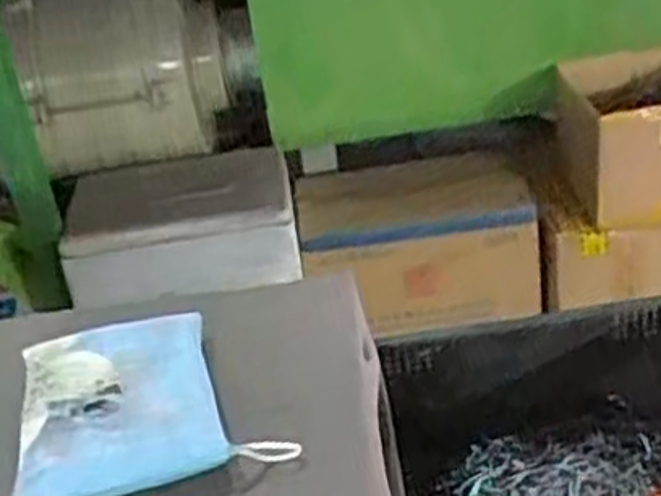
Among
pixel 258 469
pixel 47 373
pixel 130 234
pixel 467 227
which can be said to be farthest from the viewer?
pixel 467 227

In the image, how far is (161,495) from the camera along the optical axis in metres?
0.57

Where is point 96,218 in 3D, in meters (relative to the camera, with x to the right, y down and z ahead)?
(-0.506, -0.065, 2.208)

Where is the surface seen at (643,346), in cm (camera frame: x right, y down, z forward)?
(25.6, 8.0, 81.0)

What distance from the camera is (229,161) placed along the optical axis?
2093mm

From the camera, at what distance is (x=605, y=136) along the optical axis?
1.92 metres

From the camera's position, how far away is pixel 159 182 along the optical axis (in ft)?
6.91

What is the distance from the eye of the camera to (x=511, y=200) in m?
2.12

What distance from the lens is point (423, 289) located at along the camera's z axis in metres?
1.90

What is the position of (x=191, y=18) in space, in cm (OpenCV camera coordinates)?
(-33.6, -55.8, 248.4)

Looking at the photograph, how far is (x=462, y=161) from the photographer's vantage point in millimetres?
2097

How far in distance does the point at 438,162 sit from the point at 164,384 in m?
1.50

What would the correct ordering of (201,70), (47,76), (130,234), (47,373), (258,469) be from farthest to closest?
(201,70)
(47,76)
(130,234)
(47,373)
(258,469)

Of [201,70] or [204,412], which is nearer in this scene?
[204,412]

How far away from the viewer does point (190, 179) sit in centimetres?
208.0

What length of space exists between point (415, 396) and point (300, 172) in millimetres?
1664

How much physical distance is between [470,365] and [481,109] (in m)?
2.01

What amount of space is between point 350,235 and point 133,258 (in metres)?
0.40

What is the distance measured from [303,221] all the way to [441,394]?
1.08 m

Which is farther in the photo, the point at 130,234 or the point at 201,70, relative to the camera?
the point at 201,70

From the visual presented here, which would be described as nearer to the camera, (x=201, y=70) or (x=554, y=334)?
(x=554, y=334)

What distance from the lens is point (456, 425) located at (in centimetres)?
81.1

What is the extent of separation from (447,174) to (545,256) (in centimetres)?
25.9
